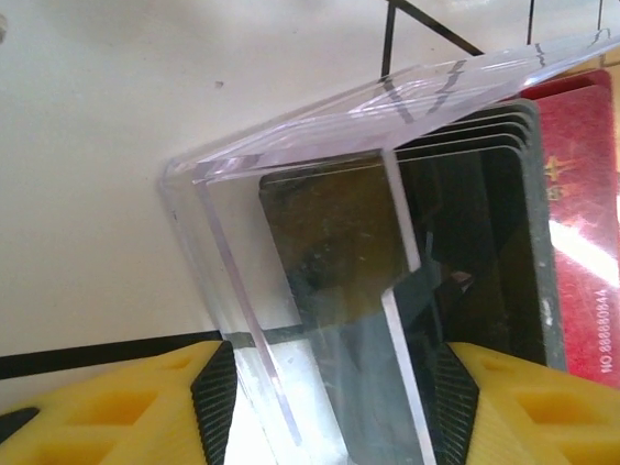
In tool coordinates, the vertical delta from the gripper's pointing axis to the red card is 0.049 metres up.
